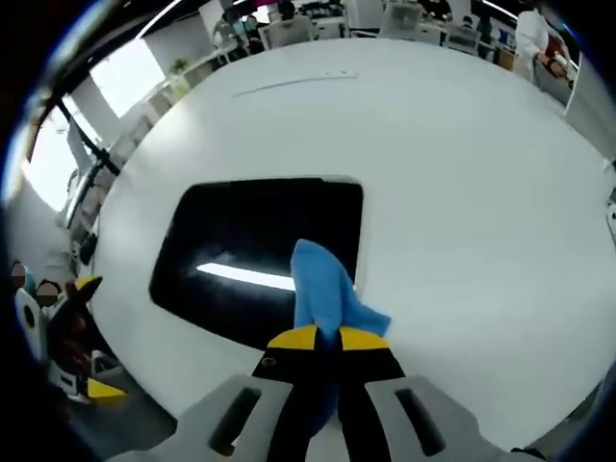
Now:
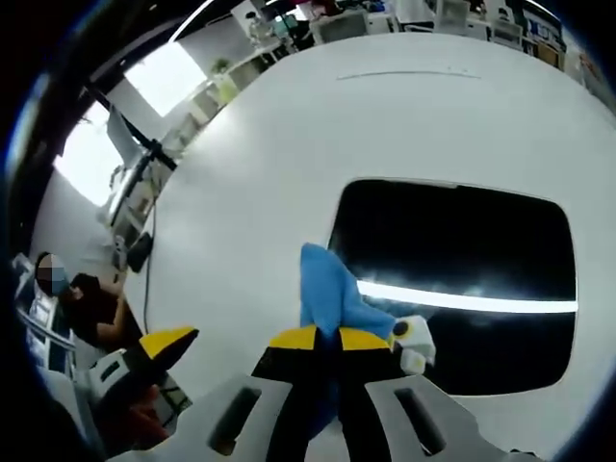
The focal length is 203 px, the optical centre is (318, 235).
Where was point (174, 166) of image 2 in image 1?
[118, 172]
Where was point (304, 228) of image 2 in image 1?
[164, 220]
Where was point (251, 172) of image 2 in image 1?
[153, 183]
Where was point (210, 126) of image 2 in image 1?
[145, 138]
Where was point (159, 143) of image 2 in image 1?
[107, 153]
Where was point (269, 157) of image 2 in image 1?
[164, 171]
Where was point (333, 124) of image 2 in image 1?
[204, 142]
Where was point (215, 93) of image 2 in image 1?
[170, 95]
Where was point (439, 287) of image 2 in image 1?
[208, 251]
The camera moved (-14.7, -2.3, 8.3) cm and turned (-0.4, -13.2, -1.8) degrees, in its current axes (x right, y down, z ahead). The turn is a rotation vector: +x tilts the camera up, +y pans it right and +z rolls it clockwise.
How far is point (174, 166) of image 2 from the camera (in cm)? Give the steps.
Match in image 1: (118, 172)
Lens distortion: too large to triangulate
Depth by eye ≈ 66.5 cm
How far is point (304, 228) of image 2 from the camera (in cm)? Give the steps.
Match in image 1: (164, 220)
Lens distortion: too large to triangulate
Depth by eye ≈ 18.7 cm
